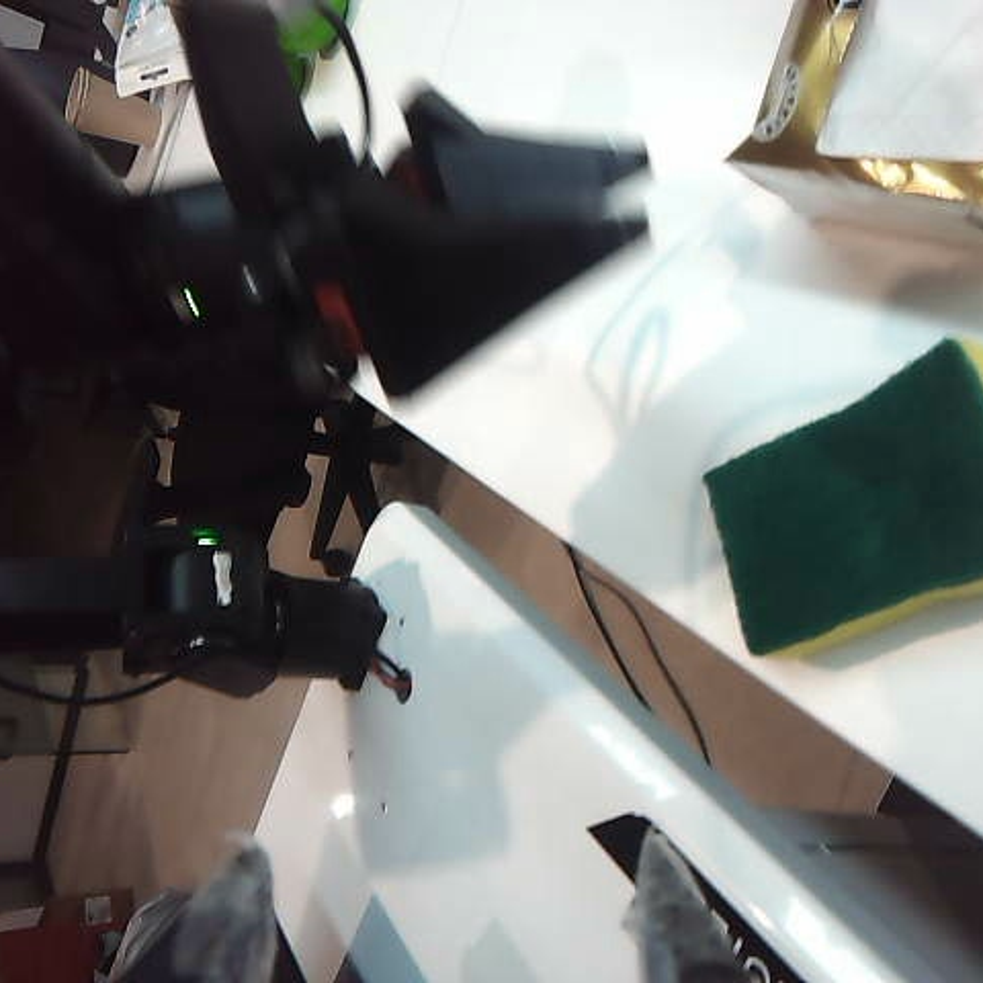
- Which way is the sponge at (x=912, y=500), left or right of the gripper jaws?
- Right.
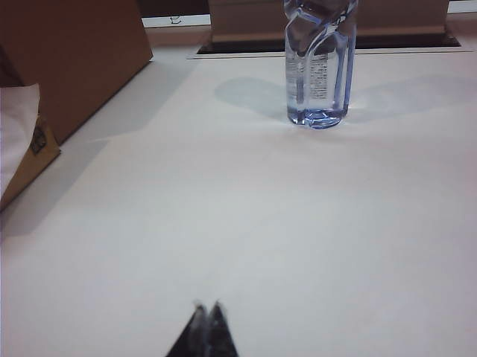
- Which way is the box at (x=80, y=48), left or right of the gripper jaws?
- Left.
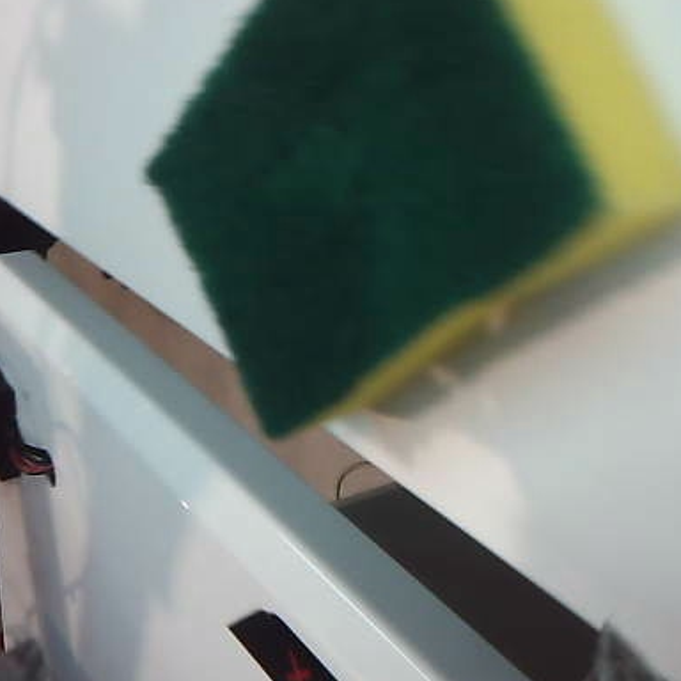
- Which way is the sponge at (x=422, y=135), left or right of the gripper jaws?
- Right.
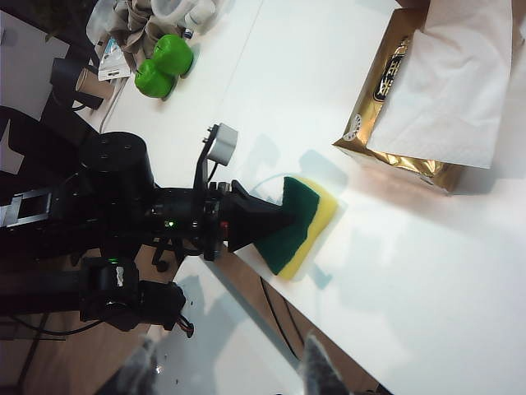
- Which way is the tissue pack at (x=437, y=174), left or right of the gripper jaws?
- Right.
